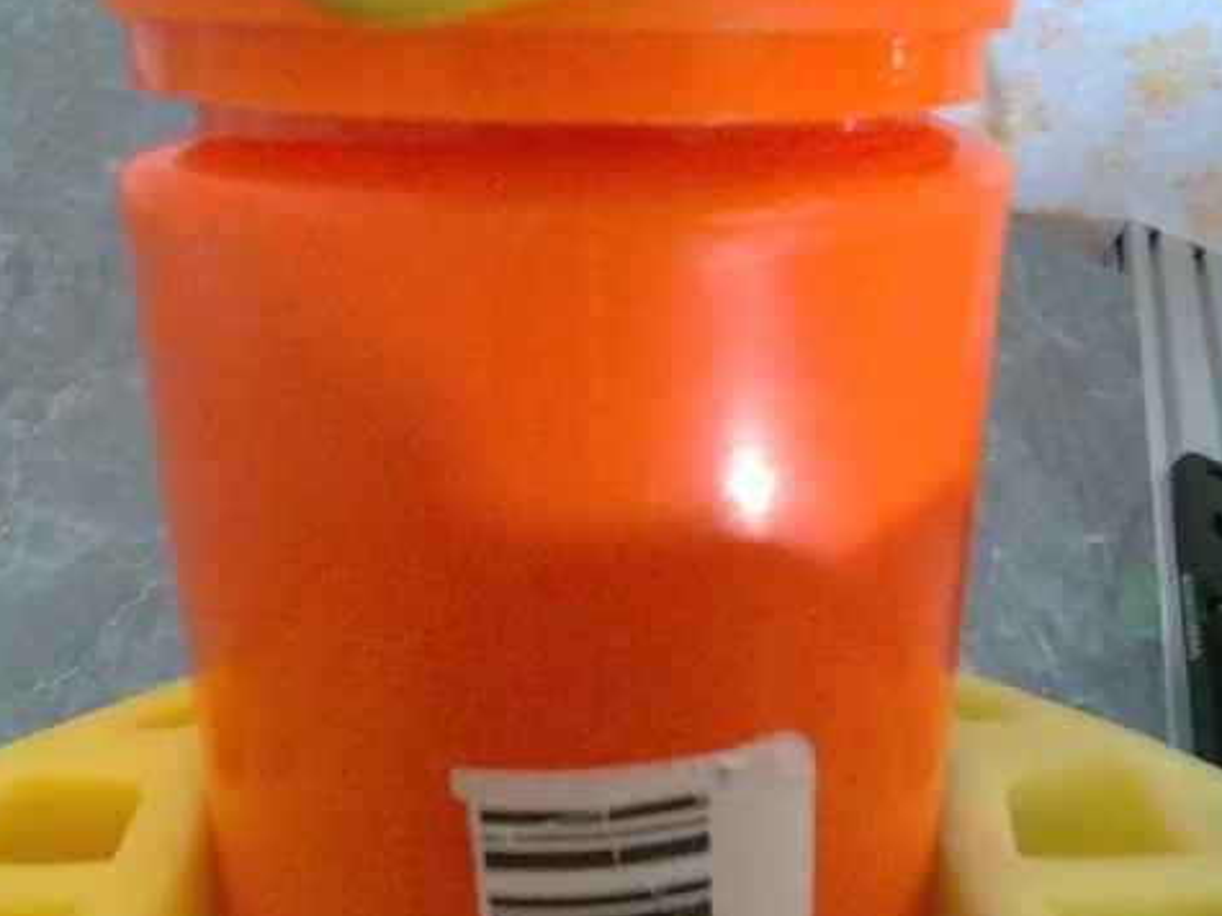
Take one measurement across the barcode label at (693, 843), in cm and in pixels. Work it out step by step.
Physical span ≈ 1.9 cm
Opposite edges: (472, 843), (814, 843)
Apparent span = 814 - 472 = 342 px
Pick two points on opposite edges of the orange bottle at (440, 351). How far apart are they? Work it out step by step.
Physical span ≈ 4.5 cm
Opposite edges: (147, 351), (986, 351)
Apparent span = 986 - 147 = 839 px
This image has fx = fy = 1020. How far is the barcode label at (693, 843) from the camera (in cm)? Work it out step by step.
Depth = focal length * physical span / apparent span = 1020 * 1.9 / 342 = 5.7 cm
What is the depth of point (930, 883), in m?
0.06
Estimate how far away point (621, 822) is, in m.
0.05
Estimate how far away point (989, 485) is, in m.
0.44
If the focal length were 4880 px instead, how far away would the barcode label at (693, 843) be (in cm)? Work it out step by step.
Depth = focal length * physical span / apparent span = 4880 * 1.9 / 342 = 27.1 cm
